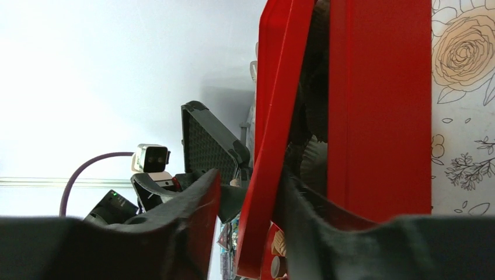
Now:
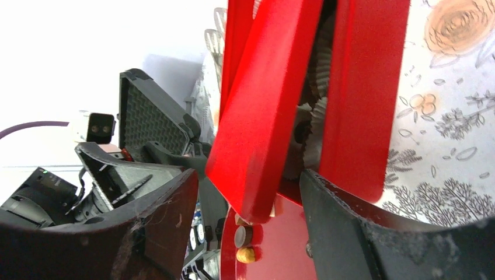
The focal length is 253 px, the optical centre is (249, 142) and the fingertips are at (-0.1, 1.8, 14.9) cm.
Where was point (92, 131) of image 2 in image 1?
[148, 162]
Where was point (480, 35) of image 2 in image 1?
[487, 68]
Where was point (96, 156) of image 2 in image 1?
[145, 186]
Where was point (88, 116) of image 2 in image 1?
[145, 150]
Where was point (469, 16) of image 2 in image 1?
[474, 46]
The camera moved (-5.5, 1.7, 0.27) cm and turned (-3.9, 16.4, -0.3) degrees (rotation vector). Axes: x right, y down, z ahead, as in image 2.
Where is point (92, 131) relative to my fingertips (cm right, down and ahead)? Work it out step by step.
In image 1: (148, 162)
Lens distortion: small
With the camera's turn undone = (148, 162) rotated by (3.9, -16.4, 0.3) degrees = (51, 146)
Disparity in x = 51 - 92 = -41 px
Pixels from centre = 51 - 249 = -198 px
Depth = (focal length × move right - pixels from centre × move ahead) / disparity = (253 × (-5.5) - (-198) × 0.27) / (-41) = (-1391.5 - (-53.46)) / (-41) = -1338.04 / (-41) = 32.6 cm
Right of the camera ≈ -20.5 cm
Down from the camera ≈ -1.5 cm
From the fingertips = (right, down, depth) - fingertips = (-20.5, -1.5, 32.6) - (-0.1, 1.8, 14.9) = (-20.4, -3.3, 17.7) cm
Between the fingers? no
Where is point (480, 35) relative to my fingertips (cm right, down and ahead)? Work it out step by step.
In image 1: (487, 68)
Lens distortion: small
With the camera's turn undone = (487, 68) rotated by (3.9, -16.4, 0.3) degrees = (380, 65)
Disparity in x = 380 - 480 = -100 px
Pixels from centre = 380 - 249 = 131 px
Depth = (focal length × move right - pixels from centre × move ahead) / disparity = (253 × (-5.5) - 131 × 0.27) / (-100) = (-1391.5 - 35.37) / (-100) = -1426.87 / (-100) = 14.3 cm
Right of the camera ≈ 13.2 cm
Down from the camera ≈ -6.2 cm
From the fingertips = (right, down, depth) - fingertips = (13.2, -6.2, 14.3) - (-0.1, 1.8, 14.9) = (13.3, -8.0, -0.6) cm
Between the fingers? no
